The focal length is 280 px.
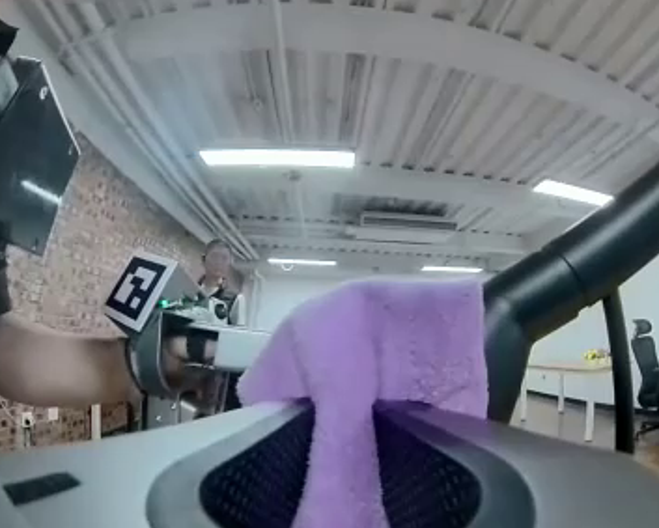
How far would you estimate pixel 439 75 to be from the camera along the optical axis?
1.766 meters

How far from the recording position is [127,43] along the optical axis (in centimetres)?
124.5

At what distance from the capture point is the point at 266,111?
2283 mm

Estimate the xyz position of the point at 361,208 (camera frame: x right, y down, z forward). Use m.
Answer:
(0.445, -0.793, 3.874)

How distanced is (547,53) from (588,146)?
1.418 meters

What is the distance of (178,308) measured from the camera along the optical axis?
209mm

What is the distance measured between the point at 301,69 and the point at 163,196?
1.970 meters

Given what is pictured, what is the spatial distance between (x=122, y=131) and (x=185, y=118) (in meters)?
0.607

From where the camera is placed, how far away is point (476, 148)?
2.459m

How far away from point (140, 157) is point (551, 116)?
377.2 centimetres

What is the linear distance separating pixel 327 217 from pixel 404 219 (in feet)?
3.851

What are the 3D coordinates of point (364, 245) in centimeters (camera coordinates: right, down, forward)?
(60.3, -31.9, 470.7)

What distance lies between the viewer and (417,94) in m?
1.969

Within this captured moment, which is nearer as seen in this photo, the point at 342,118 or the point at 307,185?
the point at 342,118

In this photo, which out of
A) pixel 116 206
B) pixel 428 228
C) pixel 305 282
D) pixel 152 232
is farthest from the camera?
pixel 305 282

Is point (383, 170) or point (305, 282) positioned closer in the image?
point (383, 170)

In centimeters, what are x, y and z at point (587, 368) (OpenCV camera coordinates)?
(243.4, 100.7, 195.7)

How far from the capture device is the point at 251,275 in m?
5.179

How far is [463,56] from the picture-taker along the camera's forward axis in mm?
1316

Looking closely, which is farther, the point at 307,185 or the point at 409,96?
the point at 307,185

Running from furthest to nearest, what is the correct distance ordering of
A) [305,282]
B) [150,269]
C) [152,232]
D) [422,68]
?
1. [305,282]
2. [152,232]
3. [422,68]
4. [150,269]

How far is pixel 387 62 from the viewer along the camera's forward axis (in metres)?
1.732

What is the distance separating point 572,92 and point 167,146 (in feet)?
10.413
